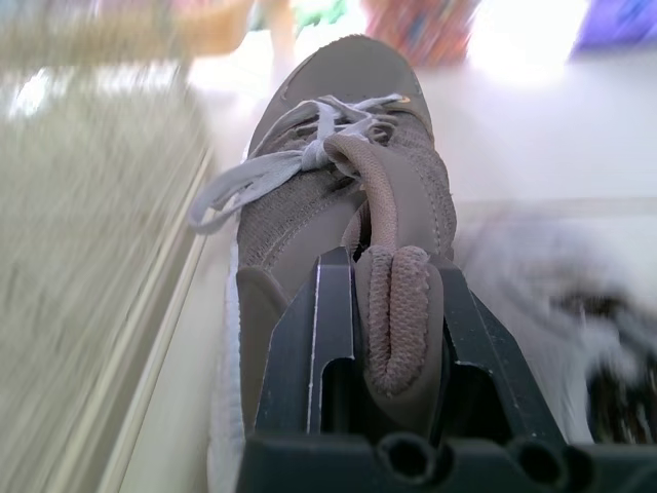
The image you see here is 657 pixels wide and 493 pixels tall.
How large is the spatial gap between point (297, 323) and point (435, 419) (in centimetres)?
2.7

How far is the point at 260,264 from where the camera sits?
0.11 metres

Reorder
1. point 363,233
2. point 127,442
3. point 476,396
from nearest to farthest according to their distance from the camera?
point 476,396, point 363,233, point 127,442

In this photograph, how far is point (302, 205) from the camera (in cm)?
12.0

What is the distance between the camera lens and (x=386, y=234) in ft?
0.28

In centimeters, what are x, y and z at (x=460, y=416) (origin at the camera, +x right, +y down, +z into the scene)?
(2.0, 2.7, 6.3)

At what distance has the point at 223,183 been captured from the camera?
0.13 m

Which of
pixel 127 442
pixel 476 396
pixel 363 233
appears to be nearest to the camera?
pixel 476 396

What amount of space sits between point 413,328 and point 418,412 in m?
0.01

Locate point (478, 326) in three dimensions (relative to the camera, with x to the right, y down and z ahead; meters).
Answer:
(0.024, 0.013, 0.066)

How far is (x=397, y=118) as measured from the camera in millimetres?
155

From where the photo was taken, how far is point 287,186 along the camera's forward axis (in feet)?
0.42

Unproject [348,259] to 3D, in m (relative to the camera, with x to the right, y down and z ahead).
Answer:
(0.004, 0.002, 0.081)

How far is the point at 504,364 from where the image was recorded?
6.1 cm

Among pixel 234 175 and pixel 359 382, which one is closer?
pixel 359 382

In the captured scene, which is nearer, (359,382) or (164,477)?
(359,382)

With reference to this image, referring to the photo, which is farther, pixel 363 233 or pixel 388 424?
pixel 363 233

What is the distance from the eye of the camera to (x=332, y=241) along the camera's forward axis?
0.344 ft

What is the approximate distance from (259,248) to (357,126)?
0.06m

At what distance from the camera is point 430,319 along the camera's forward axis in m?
0.07

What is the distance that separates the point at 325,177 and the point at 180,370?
9.7 centimetres

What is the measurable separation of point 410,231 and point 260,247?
44 mm
